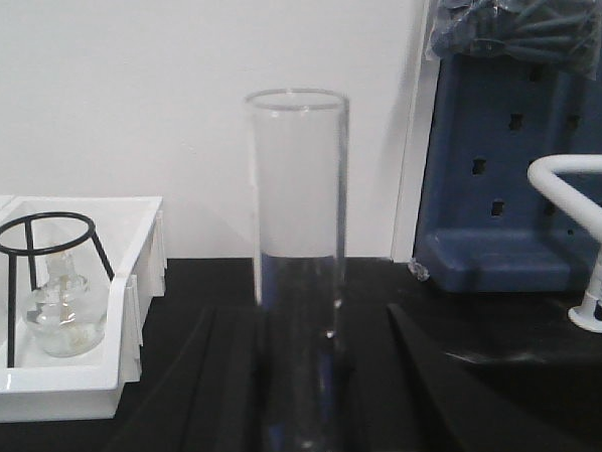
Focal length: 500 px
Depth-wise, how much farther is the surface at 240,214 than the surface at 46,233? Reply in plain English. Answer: I'd say 0.159 meters.
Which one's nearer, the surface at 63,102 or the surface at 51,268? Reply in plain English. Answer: The surface at 51,268 is nearer the lens.
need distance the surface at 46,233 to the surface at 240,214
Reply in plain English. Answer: Straight line: 0.232 meters.
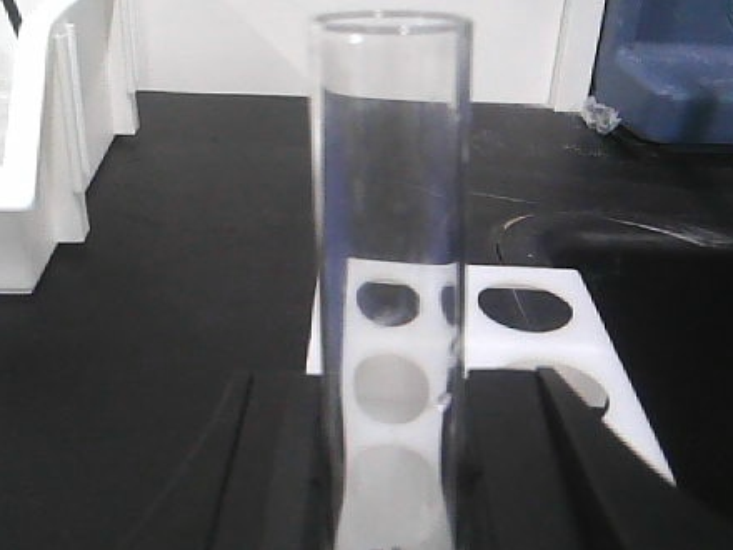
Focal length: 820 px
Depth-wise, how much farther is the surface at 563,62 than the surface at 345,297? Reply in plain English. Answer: I'd say 0.500 meters.
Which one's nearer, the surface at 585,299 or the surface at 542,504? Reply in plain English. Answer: The surface at 542,504 is nearer the lens.
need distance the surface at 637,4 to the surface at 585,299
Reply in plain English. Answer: Straight line: 0.417 meters.
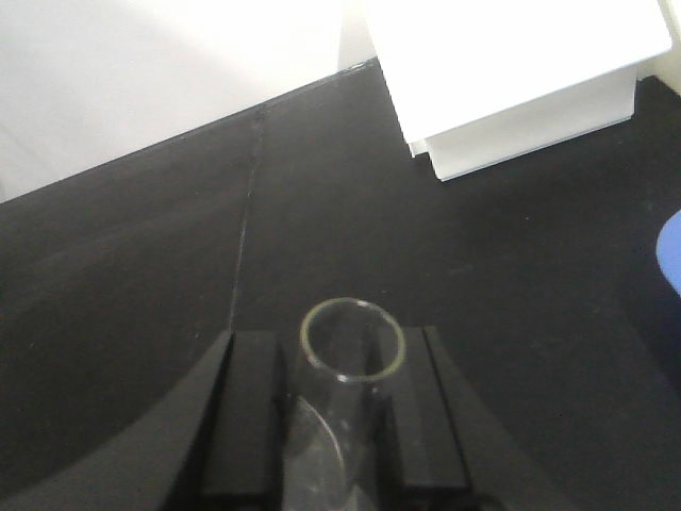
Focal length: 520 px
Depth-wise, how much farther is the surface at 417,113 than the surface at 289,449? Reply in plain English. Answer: I'd say 0.241 meters.
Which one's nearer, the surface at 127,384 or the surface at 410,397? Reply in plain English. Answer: The surface at 410,397 is nearer the lens.
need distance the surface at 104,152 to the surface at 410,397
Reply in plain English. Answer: Straight line: 0.645 meters.
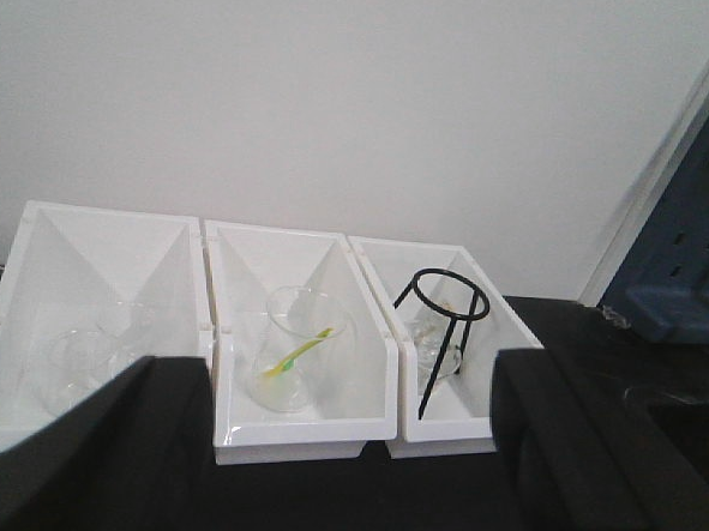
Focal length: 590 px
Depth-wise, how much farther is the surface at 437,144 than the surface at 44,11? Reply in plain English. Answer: I'd say 0.191 meters.
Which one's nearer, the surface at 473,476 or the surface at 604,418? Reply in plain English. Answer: The surface at 604,418 is nearer the lens.
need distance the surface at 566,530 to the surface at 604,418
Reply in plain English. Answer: Straight line: 0.019 meters.
